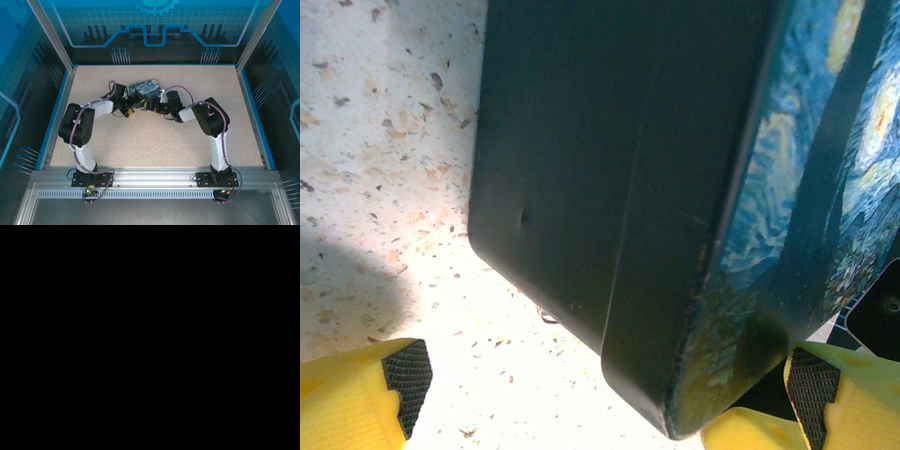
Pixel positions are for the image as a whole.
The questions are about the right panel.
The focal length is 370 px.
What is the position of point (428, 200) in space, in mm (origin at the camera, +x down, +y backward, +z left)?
(-6, -93, 44)

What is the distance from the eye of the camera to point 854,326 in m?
0.163

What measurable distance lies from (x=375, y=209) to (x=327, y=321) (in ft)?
0.096

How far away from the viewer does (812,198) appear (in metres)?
0.066

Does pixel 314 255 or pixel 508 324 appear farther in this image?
pixel 508 324

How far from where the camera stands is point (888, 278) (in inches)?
6.22

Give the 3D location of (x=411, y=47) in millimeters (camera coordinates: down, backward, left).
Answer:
(-39, -80, 42)

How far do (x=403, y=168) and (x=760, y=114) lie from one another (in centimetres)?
8.0

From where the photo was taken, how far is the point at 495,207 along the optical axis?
0.296ft

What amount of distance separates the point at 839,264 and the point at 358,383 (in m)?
0.117

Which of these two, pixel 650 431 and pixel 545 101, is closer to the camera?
pixel 545 101

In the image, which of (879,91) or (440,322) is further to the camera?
(440,322)

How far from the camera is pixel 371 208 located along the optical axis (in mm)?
85

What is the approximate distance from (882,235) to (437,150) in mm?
148

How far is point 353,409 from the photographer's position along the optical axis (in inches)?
2.68

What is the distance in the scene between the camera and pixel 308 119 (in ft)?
0.238

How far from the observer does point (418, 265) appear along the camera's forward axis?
0.318ft
